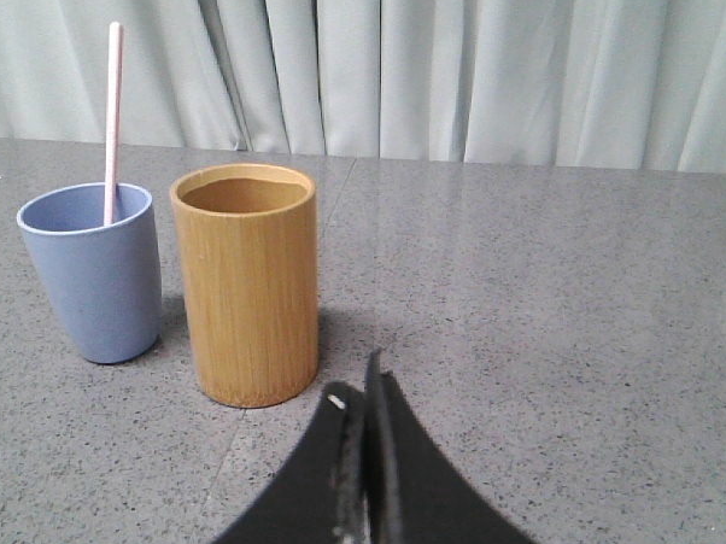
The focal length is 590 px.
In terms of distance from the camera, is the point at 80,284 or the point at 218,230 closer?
the point at 218,230

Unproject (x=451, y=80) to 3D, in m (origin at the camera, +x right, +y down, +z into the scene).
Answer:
(0.108, -0.234, 0.725)

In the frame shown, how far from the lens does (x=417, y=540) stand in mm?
65

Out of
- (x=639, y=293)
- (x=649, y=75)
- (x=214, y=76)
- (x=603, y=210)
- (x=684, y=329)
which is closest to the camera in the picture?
(x=684, y=329)

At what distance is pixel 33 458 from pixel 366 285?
0.27m

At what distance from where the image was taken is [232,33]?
71.2 cm

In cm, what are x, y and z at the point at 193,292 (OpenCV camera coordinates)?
(-9.7, 1.2, 33.8)

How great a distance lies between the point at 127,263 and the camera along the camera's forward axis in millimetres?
366

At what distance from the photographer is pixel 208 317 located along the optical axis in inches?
13.43

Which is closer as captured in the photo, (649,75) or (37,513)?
(37,513)

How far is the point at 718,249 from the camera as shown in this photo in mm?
558

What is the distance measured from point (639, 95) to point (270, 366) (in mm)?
571

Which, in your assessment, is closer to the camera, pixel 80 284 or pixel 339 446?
pixel 339 446

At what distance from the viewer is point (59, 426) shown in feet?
1.16

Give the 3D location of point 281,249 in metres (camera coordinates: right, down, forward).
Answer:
(-0.045, -0.013, 0.324)

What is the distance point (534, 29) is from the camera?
2.244ft

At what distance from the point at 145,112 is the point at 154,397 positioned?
0.53 metres

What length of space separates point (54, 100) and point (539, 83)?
635 mm

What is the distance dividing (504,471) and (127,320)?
249 millimetres

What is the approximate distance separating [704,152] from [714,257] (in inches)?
9.29

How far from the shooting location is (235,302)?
33.0cm

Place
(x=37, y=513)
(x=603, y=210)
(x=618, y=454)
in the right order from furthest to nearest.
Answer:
(x=603, y=210) > (x=618, y=454) > (x=37, y=513)

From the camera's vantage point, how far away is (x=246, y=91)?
2.460ft
